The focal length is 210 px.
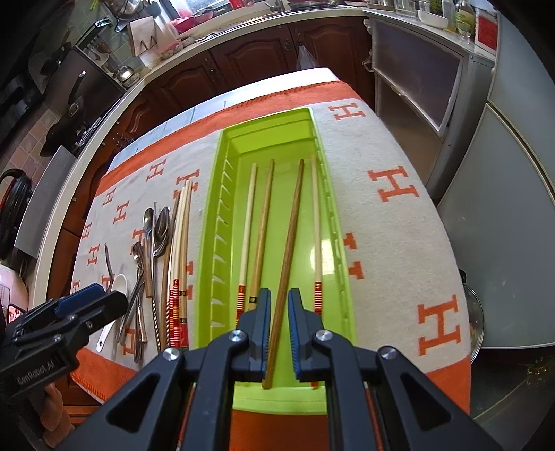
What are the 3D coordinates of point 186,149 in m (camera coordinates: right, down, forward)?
(-0.168, -0.166, 0.338)

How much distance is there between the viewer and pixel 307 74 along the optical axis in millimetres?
363

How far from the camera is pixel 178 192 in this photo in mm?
292

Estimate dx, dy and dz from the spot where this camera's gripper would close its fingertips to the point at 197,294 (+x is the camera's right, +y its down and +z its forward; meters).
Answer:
(-0.066, 0.008, 0.030)

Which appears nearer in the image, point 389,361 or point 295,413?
point 389,361

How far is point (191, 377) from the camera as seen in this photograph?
0.064m

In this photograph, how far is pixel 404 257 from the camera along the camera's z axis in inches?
6.67

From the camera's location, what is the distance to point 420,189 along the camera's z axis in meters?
0.192

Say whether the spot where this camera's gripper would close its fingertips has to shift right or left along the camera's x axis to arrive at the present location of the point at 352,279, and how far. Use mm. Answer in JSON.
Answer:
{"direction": "right", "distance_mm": 64}

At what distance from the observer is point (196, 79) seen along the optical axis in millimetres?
751

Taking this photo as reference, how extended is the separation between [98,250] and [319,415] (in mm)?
454

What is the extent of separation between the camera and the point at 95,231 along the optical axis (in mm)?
345

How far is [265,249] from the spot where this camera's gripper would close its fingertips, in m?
0.086

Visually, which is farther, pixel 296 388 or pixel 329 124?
pixel 329 124

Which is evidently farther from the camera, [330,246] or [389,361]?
[330,246]

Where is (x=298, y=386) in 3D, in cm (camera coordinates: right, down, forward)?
(1.8, 12.5, 14.9)

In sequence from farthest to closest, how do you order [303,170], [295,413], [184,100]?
[184,100] > [303,170] > [295,413]

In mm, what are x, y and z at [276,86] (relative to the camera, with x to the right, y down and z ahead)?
(-4, -320, 361)

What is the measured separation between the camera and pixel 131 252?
274mm

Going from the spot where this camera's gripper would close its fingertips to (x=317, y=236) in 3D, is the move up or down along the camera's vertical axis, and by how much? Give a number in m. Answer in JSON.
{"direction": "up", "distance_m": 0.039}

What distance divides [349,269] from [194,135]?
363 millimetres

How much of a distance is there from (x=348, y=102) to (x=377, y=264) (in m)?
0.264

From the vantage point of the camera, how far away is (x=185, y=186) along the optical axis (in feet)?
0.958

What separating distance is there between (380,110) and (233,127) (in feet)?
3.357

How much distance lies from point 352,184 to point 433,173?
631 millimetres

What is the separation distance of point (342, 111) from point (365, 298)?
0.268 m

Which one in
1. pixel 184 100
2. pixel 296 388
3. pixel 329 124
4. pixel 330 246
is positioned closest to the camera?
pixel 296 388
